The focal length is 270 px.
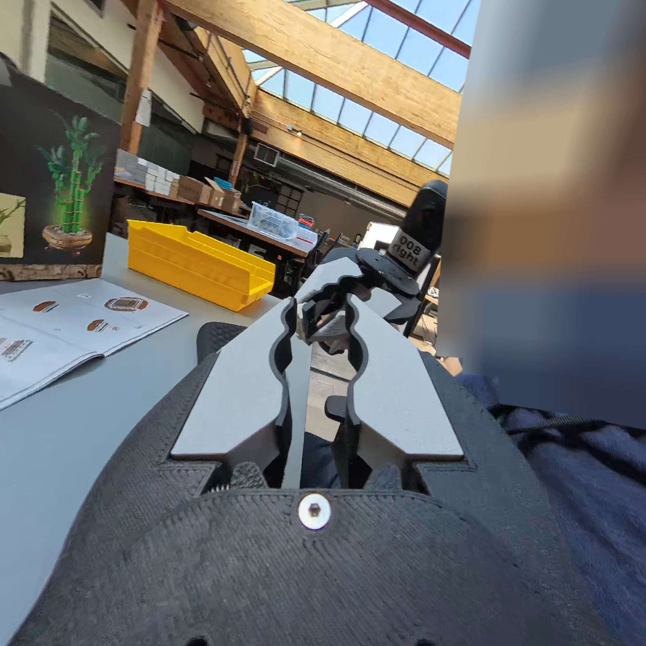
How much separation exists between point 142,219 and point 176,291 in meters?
5.148

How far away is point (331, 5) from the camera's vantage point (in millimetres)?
4870

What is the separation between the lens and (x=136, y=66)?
11.868 feet

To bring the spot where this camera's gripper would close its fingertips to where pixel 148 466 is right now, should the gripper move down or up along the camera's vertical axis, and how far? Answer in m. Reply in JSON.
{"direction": "down", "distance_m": 0.047}

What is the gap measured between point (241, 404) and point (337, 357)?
8.188 ft

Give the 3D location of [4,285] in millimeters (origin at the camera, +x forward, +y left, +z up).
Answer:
(373, 439, 51)

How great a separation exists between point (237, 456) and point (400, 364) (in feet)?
0.180

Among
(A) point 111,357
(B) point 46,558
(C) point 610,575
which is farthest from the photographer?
(A) point 111,357

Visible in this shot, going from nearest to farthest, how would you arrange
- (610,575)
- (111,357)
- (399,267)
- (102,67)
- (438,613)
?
(438,613) → (610,575) → (399,267) → (111,357) → (102,67)

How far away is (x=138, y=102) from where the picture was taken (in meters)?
3.750

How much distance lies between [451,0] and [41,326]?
6.359 m

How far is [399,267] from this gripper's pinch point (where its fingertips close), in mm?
159

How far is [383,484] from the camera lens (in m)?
0.057

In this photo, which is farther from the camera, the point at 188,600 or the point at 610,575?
the point at 610,575

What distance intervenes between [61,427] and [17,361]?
100 millimetres

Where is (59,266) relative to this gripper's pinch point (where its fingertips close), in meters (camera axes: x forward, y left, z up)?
(0.284, 0.425, 0.077)

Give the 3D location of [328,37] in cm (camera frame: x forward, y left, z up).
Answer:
(359.7, -7.8, 378.9)

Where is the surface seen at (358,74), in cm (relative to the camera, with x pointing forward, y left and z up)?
(373.0, -48.4, 341.9)

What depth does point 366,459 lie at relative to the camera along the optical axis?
0.076 meters

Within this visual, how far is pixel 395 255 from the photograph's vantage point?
0.935 feet

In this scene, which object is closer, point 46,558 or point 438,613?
point 438,613

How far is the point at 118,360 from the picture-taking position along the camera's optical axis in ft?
1.074

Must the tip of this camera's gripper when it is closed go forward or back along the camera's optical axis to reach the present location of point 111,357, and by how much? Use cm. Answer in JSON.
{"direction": "forward", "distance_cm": 17.6}

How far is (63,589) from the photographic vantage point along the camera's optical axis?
0.146 feet

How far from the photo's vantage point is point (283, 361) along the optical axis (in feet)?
0.341

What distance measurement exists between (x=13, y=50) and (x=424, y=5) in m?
5.548

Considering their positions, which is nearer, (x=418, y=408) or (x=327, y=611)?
(x=327, y=611)
